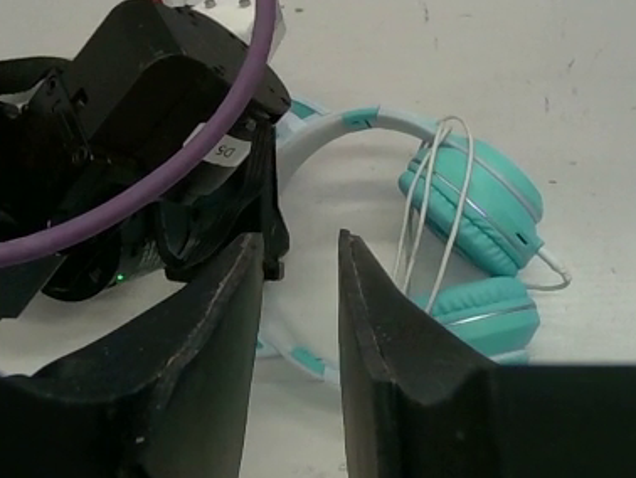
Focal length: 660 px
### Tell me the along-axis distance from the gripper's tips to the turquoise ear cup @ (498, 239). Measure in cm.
Approx. 12.7 cm.

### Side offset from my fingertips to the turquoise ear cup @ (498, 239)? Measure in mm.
That's 103 mm right.

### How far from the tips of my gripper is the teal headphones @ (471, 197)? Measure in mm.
Looks like 244 mm.

